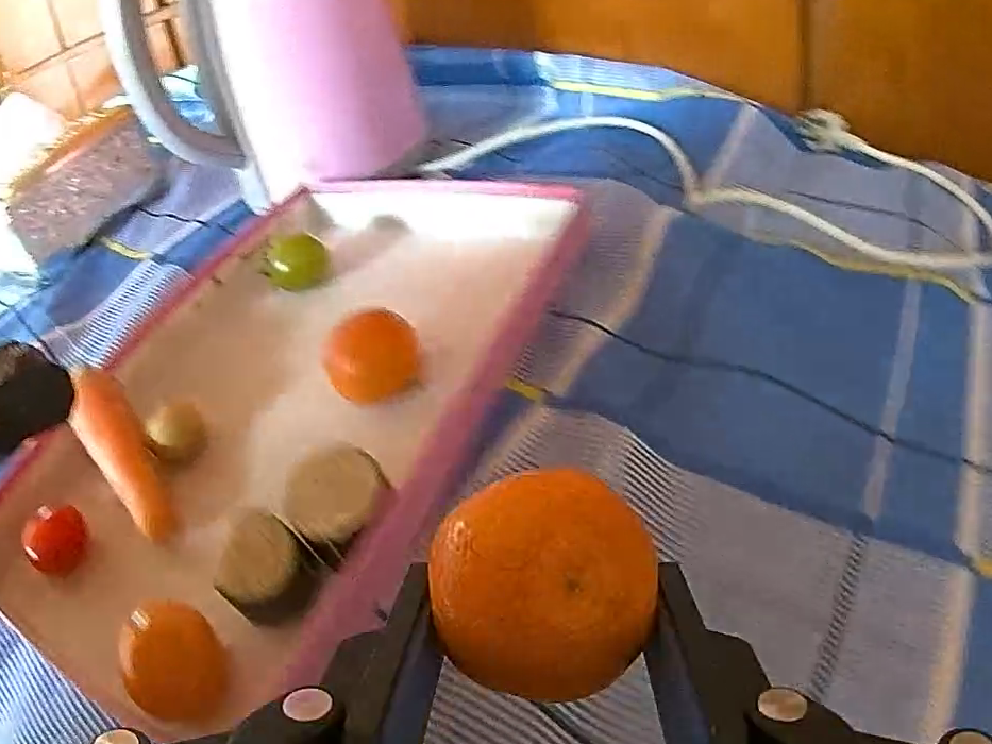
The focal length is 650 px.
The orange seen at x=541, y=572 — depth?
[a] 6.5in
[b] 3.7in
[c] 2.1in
b
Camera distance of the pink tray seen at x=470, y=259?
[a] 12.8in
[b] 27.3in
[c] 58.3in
a
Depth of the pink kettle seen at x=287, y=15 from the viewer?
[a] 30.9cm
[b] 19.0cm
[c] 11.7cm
a
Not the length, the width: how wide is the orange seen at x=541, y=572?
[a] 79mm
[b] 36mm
b
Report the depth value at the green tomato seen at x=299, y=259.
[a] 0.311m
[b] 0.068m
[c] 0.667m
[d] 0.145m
a
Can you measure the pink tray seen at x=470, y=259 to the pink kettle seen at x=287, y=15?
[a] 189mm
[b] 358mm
a
